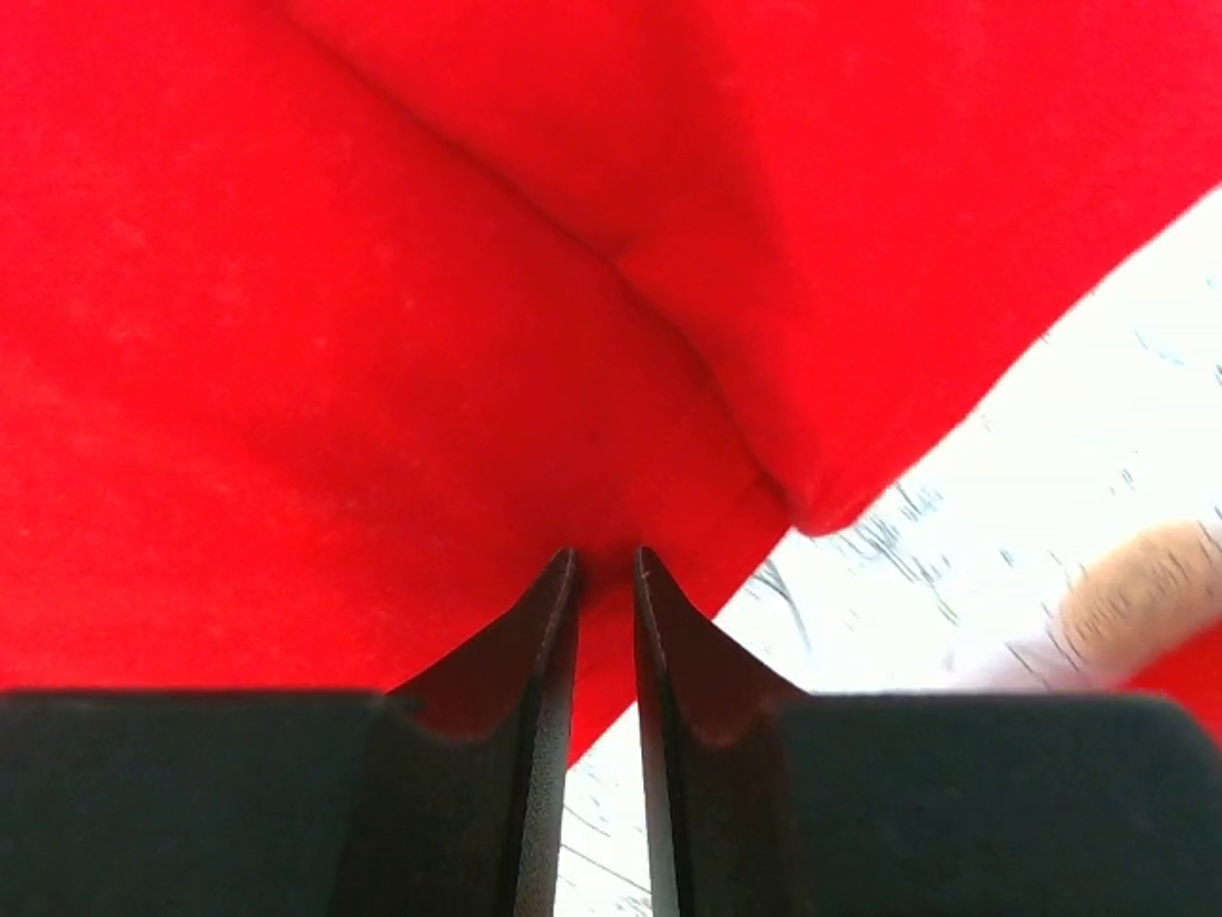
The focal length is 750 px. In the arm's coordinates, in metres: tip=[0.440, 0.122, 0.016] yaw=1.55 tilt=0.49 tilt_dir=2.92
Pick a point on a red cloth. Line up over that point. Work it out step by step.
Red cloth: at (396, 300)
Going straight down, the gripper lands at: (603, 557)
Offset right in the picture ≈ -0.035 m
Offset up in the picture ≈ 0.051 m
Picture right, in the arm's axes = (cos(yaw), sin(yaw)) = (cos(1.55), sin(1.55)) = (0.021, 1.000)
Picture up, in the arm's axes = (-sin(yaw), cos(yaw)) = (-1.000, 0.021)
Move = offset right × picture right + offset up × picture up = -0.035 × (0.021, 1.000) + 0.051 × (-1.000, 0.021) = (-0.052, -0.034) m
Goal = tip + move = (0.440, 0.122) + (-0.052, -0.034) = (0.388, 0.088) m
Distance to move = √((-0.052)² + (-0.034)²) = 0.062 m
Already lined up (within 0.02 m)? 0.062 ≥ 0.02, so no
